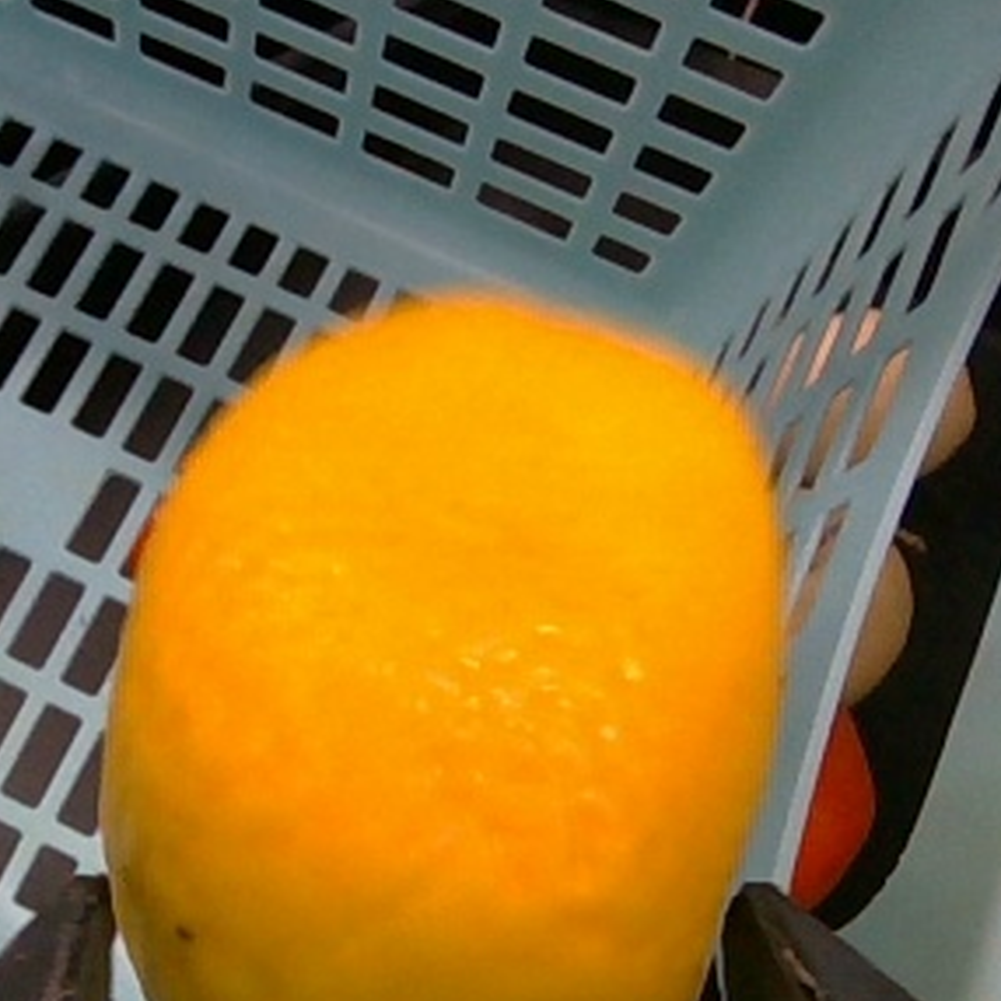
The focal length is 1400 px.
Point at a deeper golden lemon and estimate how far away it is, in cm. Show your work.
Location: (449, 687)
Edges: (121, 665), (753, 806)
Apparent size = sqrt((753 - 121)**2 + (806 - 665)**2) = 648 px
Real size ~ 4.5 cm
Distance = focal length * real size / apparent size = 1400 * 4.5 / 648 = 9.7 cm
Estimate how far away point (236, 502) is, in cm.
10.0
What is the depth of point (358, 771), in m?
0.087
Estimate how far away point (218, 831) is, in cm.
9.1
